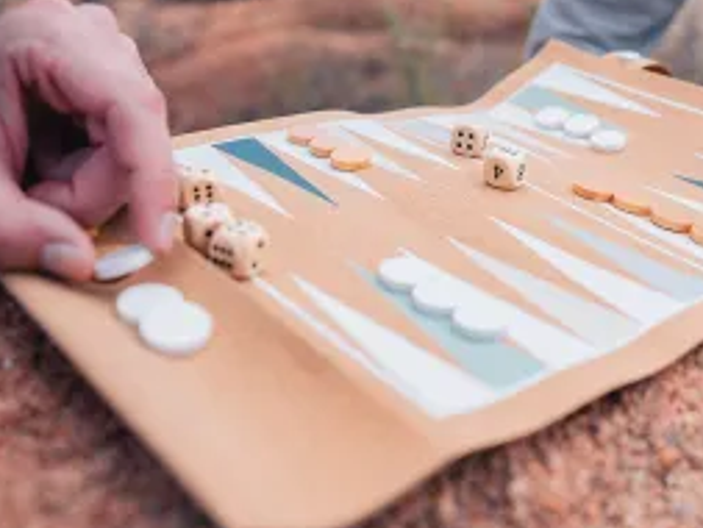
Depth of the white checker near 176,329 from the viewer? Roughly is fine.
20 in

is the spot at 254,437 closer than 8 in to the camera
no

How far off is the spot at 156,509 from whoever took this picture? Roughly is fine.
19 in

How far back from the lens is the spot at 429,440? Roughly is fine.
19 in

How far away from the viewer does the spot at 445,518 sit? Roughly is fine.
19 in

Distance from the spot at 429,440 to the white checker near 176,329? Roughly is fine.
4 in

